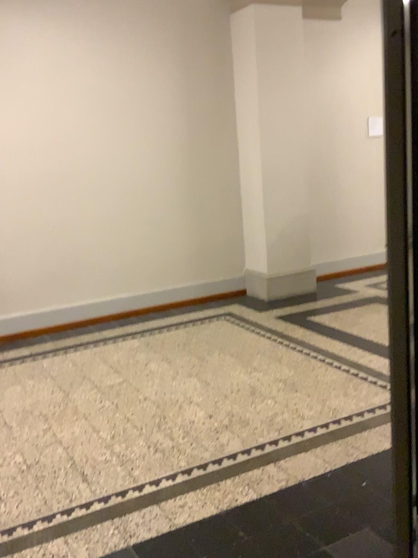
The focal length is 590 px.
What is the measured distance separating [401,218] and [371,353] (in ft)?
8.95

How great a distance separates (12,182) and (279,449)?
3.27 meters

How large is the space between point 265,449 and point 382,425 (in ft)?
2.14

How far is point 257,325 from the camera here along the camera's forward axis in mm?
4907

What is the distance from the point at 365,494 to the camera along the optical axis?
2499 mm

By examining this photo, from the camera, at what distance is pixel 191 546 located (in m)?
2.21

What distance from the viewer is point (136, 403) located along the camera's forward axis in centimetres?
353

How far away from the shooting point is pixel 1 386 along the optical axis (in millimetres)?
3912

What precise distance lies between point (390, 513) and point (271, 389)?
4.55 ft

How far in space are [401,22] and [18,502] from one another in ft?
7.74

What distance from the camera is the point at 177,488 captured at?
260cm

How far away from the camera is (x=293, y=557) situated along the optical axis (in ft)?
6.98

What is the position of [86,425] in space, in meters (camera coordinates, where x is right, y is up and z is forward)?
(-0.67, -0.80, 3.27)

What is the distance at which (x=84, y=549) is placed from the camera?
2232 millimetres

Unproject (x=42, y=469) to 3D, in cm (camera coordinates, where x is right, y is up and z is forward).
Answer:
(-79, -90, 283)

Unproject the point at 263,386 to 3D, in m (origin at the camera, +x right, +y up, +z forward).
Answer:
(0.33, -0.66, 3.67)

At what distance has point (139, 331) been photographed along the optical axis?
196 inches

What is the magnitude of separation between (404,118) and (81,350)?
11.3 feet
